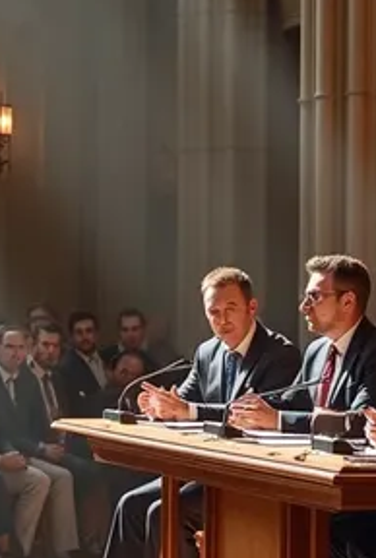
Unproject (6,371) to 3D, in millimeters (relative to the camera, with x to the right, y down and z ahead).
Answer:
(-1067, 541, 9737)

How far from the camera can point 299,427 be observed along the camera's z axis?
20.0 ft

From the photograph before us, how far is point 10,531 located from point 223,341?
8.76 feet

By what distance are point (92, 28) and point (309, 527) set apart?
1123cm

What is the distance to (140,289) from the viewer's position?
52.5ft

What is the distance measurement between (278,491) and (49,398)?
5059mm

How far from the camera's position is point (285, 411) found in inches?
251

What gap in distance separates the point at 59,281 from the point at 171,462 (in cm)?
1004

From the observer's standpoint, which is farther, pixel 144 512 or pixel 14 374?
pixel 14 374

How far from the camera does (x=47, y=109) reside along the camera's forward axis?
15802mm

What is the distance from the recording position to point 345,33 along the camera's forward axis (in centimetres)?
1205

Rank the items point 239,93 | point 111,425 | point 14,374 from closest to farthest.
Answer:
point 111,425, point 14,374, point 239,93

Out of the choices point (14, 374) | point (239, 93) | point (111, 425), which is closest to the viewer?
point (111, 425)

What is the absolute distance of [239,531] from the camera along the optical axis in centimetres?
584

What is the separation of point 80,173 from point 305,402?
374 inches

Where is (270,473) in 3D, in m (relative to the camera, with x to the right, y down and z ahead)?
(0.26, 0.60, 5.13)

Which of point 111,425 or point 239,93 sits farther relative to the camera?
point 239,93

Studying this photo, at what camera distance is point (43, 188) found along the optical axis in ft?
51.7

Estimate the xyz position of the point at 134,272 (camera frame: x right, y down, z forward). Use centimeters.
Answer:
(-51, -6, 1601)

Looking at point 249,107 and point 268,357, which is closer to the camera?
point 268,357

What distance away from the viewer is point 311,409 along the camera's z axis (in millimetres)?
6735

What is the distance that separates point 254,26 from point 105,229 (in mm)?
2720

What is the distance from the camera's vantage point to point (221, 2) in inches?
564
